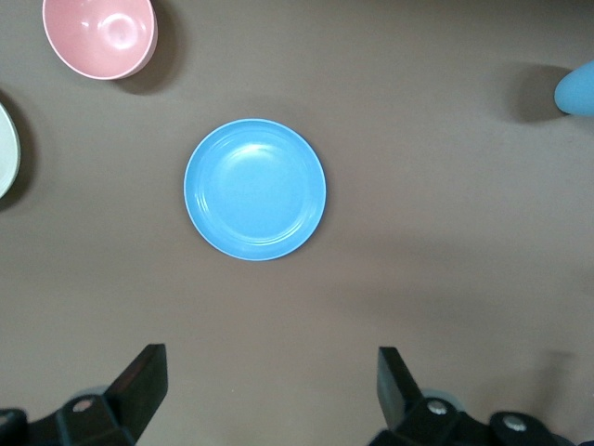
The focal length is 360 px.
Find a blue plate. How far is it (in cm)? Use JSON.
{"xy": [255, 189], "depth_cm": 52.1}
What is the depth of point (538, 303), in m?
0.552
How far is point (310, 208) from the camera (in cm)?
51.7
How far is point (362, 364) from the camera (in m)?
0.579
